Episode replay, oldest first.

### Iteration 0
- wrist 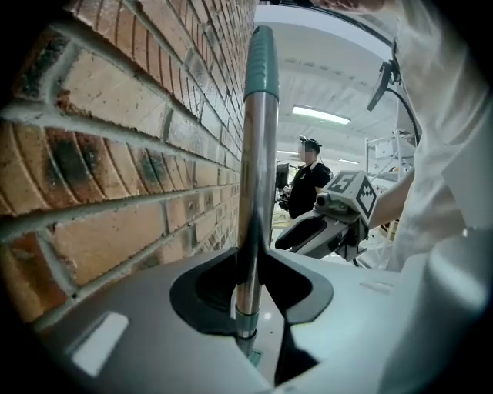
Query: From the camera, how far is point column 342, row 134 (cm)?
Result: 276.4 centimeters.

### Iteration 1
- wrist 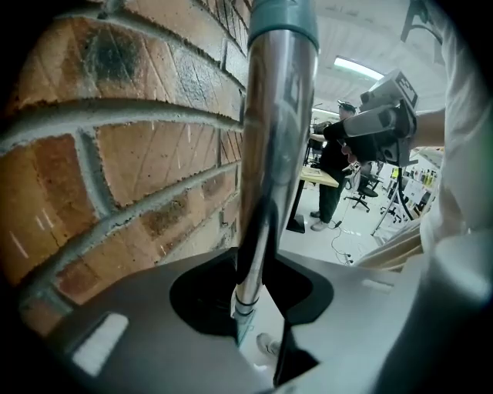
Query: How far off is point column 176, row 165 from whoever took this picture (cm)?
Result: 8.5 centimeters.
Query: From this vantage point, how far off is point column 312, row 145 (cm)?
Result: 278.6 centimeters.
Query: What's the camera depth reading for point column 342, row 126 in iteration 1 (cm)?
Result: 11.1 centimeters.
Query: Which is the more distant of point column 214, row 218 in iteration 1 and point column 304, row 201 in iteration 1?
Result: Point column 304, row 201 in iteration 1.
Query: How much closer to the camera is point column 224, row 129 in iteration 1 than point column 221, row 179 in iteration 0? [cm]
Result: 21.6 centimeters.
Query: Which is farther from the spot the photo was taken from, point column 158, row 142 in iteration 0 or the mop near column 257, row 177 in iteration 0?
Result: Point column 158, row 142 in iteration 0.
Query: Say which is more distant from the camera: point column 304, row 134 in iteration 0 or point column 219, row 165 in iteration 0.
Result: Point column 304, row 134 in iteration 0.
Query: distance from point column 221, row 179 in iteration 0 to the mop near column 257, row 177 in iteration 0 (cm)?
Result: 28.9 centimeters.
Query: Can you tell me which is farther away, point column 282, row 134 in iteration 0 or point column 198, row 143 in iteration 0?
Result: Point column 282, row 134 in iteration 0.
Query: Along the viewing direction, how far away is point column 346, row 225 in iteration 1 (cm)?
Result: 151.8 centimeters.
